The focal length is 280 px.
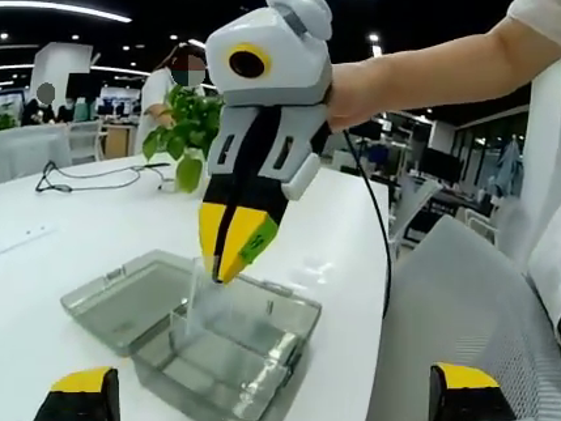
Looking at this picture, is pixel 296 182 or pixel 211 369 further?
pixel 211 369

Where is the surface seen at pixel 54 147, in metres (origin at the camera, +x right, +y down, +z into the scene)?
(-0.969, -0.321, 0.878)

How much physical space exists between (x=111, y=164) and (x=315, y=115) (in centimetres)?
110.8

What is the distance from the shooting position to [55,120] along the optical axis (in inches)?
106.27

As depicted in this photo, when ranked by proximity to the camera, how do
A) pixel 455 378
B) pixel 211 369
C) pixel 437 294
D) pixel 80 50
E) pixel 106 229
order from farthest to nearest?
pixel 80 50, pixel 106 229, pixel 437 294, pixel 211 369, pixel 455 378

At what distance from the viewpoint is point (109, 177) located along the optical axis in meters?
0.79

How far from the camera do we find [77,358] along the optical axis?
17.6cm

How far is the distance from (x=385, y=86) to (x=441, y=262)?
0.854 feet

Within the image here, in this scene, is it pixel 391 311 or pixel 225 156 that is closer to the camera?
pixel 225 156

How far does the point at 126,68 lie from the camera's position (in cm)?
444.2

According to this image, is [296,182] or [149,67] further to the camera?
[149,67]

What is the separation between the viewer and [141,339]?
7.21 inches

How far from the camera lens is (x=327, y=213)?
31.10 inches

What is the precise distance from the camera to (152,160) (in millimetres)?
1138

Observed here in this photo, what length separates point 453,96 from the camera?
23.1 cm

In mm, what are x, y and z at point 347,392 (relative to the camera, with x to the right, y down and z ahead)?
(65, 169, 212)

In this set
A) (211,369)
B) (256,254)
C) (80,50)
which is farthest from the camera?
(80,50)

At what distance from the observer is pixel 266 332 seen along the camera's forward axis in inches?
10.88

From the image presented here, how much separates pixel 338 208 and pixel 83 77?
3.67 m

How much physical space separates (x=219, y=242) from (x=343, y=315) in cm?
24.0

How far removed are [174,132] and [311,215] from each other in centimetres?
42.2

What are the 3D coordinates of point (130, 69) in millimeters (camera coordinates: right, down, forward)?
(-2988, -3006, 4509)

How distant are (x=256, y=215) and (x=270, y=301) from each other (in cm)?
16.2
